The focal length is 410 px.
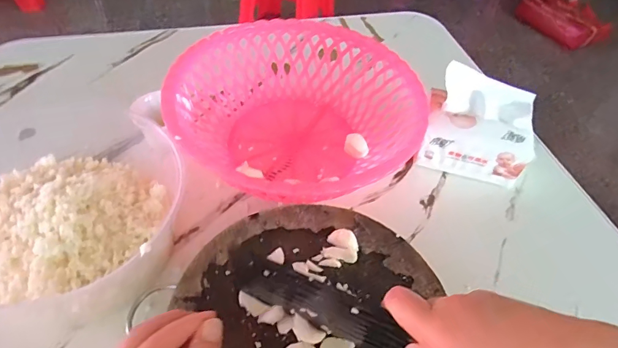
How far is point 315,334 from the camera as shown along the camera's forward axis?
35.7 centimetres

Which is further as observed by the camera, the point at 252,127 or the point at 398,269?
the point at 252,127

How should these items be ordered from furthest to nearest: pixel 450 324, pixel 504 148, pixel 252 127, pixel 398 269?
pixel 252 127, pixel 504 148, pixel 398 269, pixel 450 324

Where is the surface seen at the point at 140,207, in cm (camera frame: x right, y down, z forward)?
(-17.7, 3.5, 43.6)

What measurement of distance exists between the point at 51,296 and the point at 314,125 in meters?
0.369

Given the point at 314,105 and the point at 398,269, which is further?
the point at 314,105

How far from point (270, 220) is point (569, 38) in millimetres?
2422

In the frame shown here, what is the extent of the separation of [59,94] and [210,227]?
334mm

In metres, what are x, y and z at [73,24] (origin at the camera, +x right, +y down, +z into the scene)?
(-1.111, -0.705, 1.953)

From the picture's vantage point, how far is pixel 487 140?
0.507m

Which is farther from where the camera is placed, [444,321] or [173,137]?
[173,137]

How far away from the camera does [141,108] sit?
515 millimetres

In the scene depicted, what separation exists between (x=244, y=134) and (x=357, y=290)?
266 mm

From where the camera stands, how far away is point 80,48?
0.669 meters

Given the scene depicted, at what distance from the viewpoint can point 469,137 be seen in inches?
20.04

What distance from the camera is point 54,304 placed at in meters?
0.361

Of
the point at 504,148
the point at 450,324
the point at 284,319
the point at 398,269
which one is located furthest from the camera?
the point at 504,148

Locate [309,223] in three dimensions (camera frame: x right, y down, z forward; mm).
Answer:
(1, 53, 440)

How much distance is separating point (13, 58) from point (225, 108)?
352 mm

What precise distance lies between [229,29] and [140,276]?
1.096 ft

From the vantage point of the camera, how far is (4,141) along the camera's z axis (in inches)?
20.56

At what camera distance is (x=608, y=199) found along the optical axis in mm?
1602

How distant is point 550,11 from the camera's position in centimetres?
228.5
